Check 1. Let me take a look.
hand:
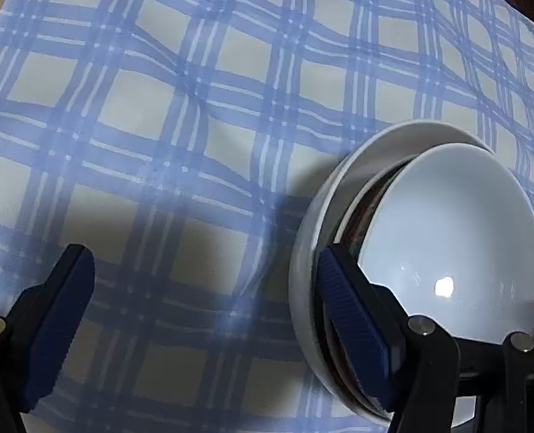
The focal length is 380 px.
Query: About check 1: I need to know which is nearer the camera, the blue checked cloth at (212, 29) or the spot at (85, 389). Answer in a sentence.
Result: Between the blue checked cloth at (212, 29) and the spot at (85, 389), the one that comes first in depth is the spot at (85, 389).
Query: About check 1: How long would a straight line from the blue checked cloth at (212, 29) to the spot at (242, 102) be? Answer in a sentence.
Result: Going straight from the blue checked cloth at (212, 29) to the spot at (242, 102) covers 46 millimetres.
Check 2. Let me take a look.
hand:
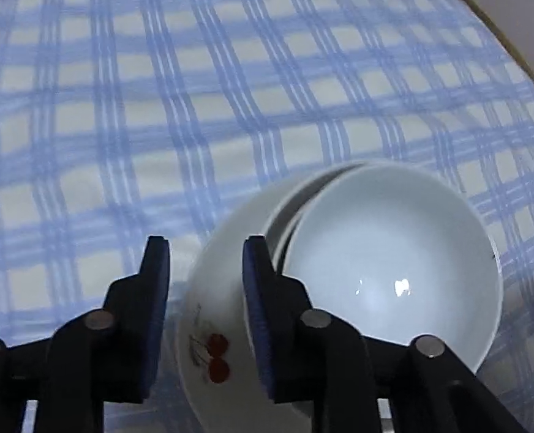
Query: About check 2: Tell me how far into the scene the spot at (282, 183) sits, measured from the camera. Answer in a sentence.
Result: The range from the camera to the spot at (282, 183) is 232 millimetres.
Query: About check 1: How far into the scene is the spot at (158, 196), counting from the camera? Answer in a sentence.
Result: The scene depth at the spot at (158, 196) is 156 millimetres.
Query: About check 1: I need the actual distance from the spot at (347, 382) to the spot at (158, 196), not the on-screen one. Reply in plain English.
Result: Straight-line distance, the spot at (347, 382) to the spot at (158, 196): 106 millimetres.
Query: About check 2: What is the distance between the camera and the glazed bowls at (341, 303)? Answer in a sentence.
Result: The estimated depth of the glazed bowls at (341, 303) from the camera is 187 millimetres.
